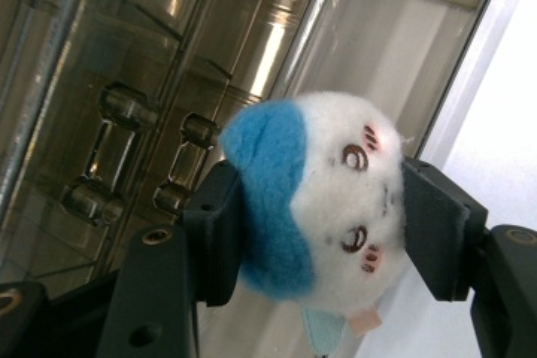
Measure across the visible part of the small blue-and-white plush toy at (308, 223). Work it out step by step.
Actual size ≈ 3.9 cm
Edges: (248, 234), (403, 208)
Size in the image = √((403 - 248)² + (234 - 208)²) = 157 px
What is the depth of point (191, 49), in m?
0.100
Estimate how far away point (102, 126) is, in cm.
7.9
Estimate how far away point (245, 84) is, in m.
0.160
